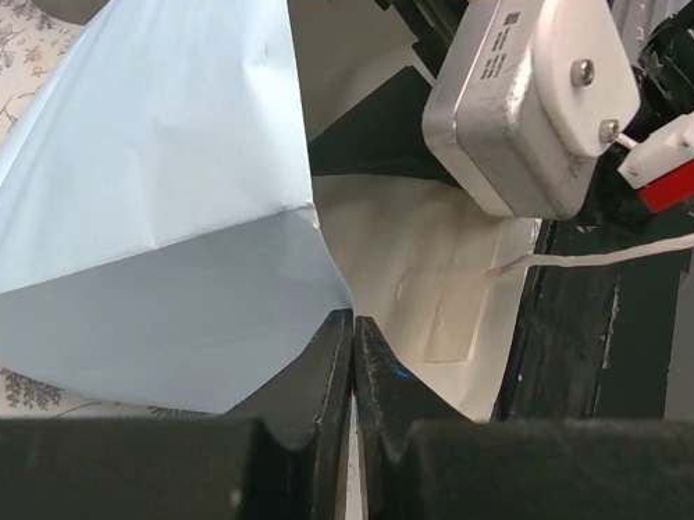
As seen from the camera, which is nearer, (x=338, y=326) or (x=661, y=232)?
(x=338, y=326)

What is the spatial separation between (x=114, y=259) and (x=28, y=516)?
5.73 inches

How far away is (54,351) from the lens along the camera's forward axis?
0.243 metres

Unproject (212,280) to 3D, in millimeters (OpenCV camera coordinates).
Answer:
(-39, 6, 159)

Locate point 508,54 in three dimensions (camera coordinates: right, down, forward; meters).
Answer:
(0.035, -0.044, 0.116)

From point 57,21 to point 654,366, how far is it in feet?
1.819

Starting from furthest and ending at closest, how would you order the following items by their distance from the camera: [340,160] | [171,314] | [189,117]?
[340,160] → [171,314] → [189,117]

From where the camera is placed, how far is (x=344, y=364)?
106 millimetres

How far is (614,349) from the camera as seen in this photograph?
1.385ft

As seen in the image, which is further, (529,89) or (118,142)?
(118,142)

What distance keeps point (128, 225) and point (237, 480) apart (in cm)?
14.5

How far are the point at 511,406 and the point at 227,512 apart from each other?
39.0 centimetres

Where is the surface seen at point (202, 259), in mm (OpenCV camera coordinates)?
(-40, 0, 152)

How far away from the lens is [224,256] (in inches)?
5.79

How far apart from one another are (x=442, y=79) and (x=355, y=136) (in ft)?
0.419

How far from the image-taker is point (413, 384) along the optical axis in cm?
9.3

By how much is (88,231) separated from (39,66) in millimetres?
325

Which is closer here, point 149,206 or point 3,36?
point 149,206

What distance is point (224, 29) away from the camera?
151mm

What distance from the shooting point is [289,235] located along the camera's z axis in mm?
130

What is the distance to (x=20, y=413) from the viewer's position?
32.3 centimetres

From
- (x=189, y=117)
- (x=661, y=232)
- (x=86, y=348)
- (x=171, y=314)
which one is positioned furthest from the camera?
(x=661, y=232)

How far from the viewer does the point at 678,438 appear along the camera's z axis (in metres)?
0.032
